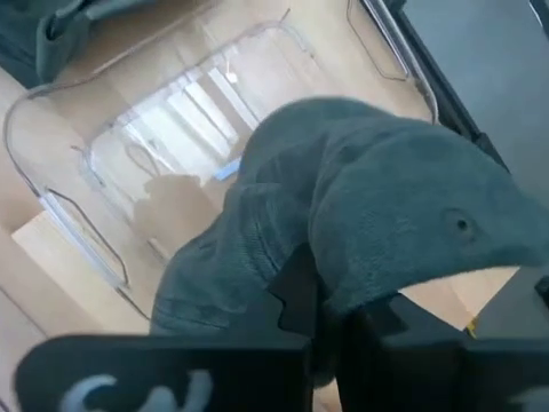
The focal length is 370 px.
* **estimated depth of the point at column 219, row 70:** 341 mm
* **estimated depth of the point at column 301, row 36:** 361 mm
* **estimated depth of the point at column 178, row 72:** 332 mm
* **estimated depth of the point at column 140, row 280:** 325 mm
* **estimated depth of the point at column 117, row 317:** 320 mm
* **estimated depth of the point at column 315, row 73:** 364 mm
